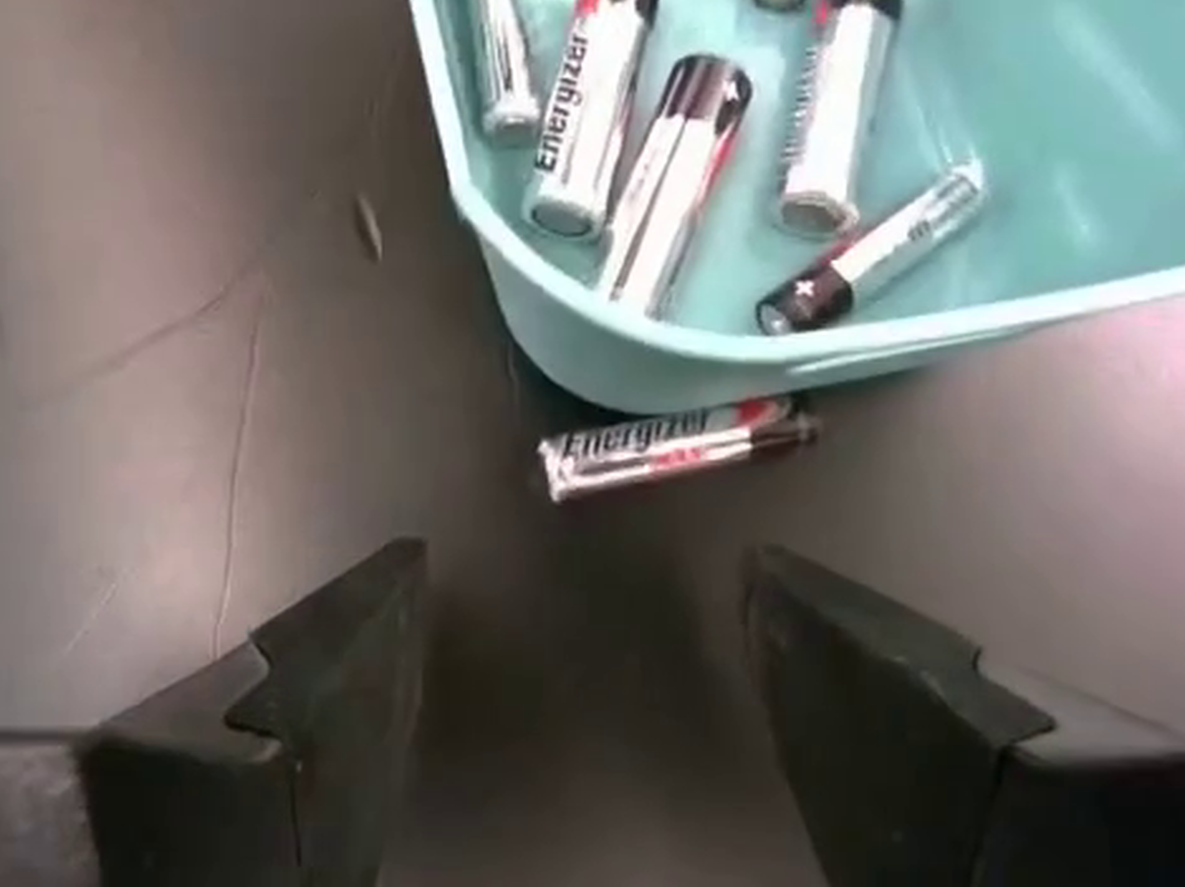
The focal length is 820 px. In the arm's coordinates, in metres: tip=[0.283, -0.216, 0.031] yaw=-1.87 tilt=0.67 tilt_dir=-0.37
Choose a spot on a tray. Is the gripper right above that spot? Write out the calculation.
Tray: at (1110, 130)
Where the gripper would land: (565, 607)
Error right in the picture ≈ 0.083 m
Error up in the picture ≈ 0.070 m
Picture right, in the arm's axes = (cos(yaw), sin(yaw)) = (cos(-1.87), sin(-1.87)) = (-0.295, -0.956)
Picture up, in the arm's axes = (-sin(yaw), cos(yaw)) = (0.956, -0.295)
Move = error right * picture right + error up * picture up = 0.083 * (-0.295, -0.956) + 0.070 * (0.956, -0.295) = (0.042, -0.100) m
Target = tip + move = (0.283, -0.216) + (0.042, -0.100) = (0.325, -0.316) m
Distance to move = sqrt(0.042^2 + (-0.100)^2) = 0.108 m
Lined up (within 0.02 m)? 0.108 >= 0.02, so no
